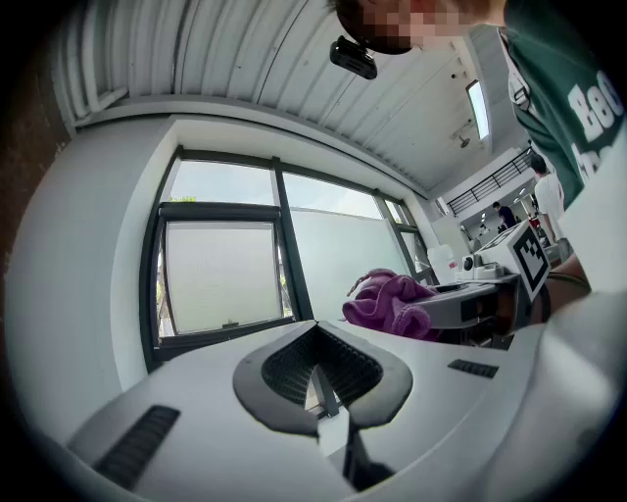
Is it point column 286, row 115 or point column 405, row 206 that's farther from the camera? Point column 405, row 206.
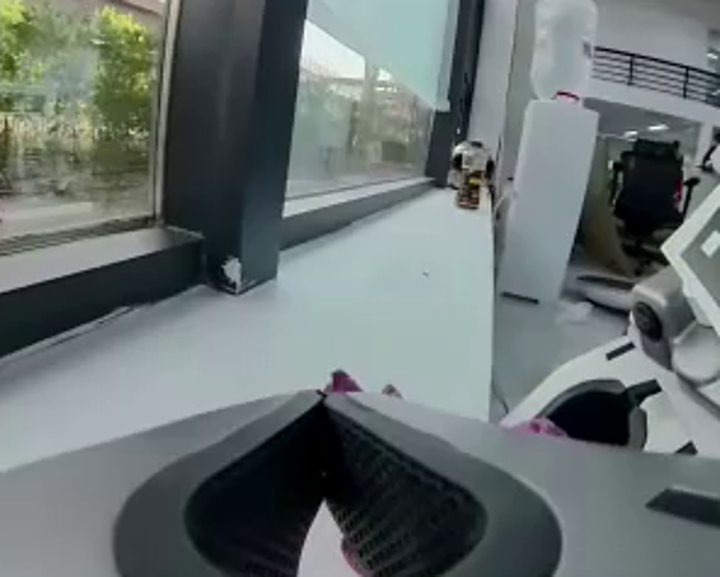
Is it point column 327, row 200 or point column 273, row 337 that's farther from the camera? Point column 327, row 200.
